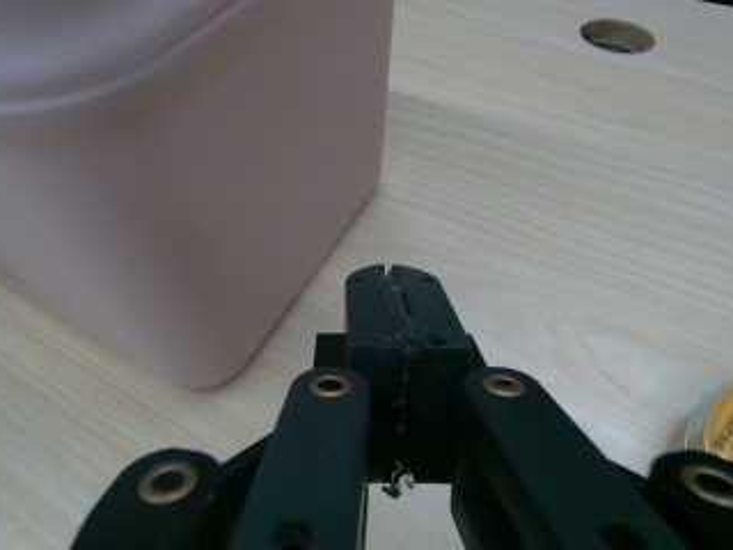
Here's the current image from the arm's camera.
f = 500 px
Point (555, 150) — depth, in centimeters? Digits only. 27.6
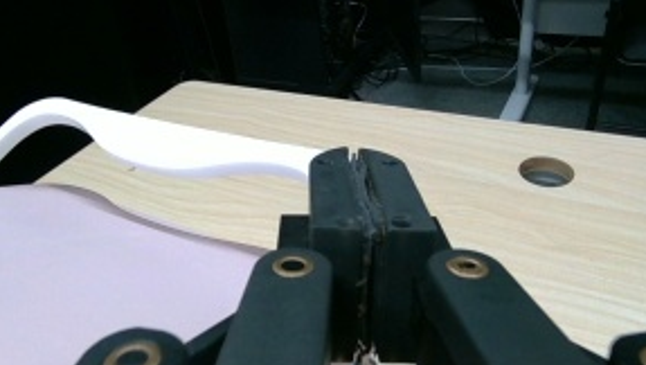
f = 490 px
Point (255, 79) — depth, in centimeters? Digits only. 174.0
